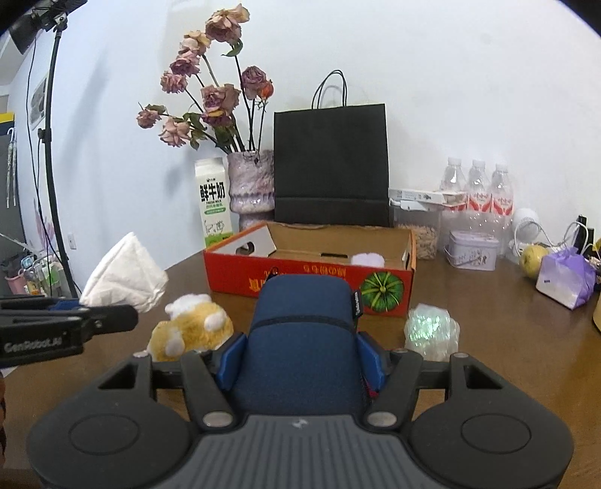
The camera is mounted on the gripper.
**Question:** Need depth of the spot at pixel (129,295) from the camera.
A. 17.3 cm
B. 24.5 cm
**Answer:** A. 17.3 cm

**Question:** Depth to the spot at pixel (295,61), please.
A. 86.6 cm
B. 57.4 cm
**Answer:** B. 57.4 cm

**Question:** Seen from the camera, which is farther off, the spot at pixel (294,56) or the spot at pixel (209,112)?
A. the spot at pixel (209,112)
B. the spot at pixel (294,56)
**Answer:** B. the spot at pixel (294,56)

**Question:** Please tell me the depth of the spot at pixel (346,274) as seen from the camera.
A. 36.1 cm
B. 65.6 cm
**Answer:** A. 36.1 cm

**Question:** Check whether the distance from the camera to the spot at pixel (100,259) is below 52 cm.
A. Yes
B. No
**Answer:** B. No

